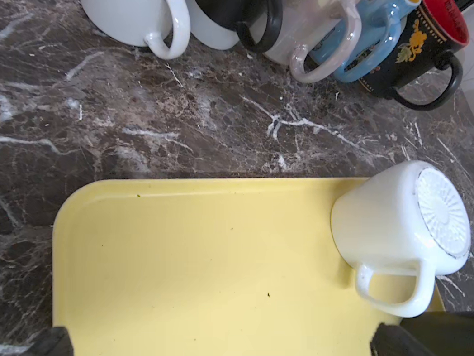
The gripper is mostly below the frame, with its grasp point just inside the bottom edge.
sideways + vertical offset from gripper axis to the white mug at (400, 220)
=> Right by 5.6 in, down by 2.1 in.
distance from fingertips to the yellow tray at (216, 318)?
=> Approximately 5.6 in.
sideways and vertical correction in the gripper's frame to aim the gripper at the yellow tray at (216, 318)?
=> Left by 0.1 in, down by 4.1 in.
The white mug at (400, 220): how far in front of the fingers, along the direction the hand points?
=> Approximately 5.4 in.
